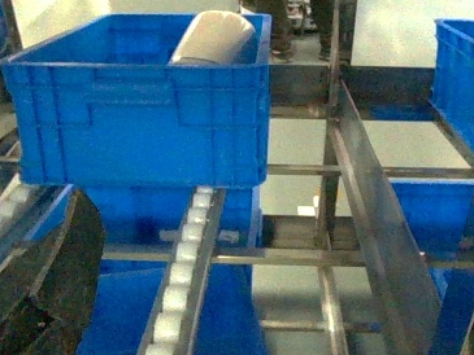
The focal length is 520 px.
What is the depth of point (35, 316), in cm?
7.4
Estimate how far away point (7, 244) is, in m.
0.59
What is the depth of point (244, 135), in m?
0.64
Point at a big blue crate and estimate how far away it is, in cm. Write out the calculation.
Position in the image: (112, 117)
Edges: (13, 101), (269, 101)
Apparent size = 269 - 13 = 256 px
Actual size ~ 30.8 cm
Depth = focal length * actual size / apparent size = 520 * 30.8 / 256 = 62.6 cm
